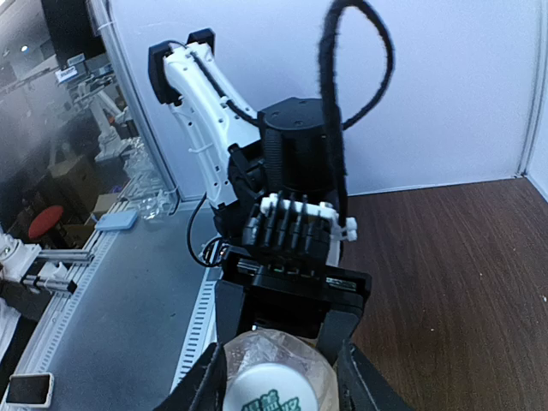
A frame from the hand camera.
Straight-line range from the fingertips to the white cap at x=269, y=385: 11 mm.
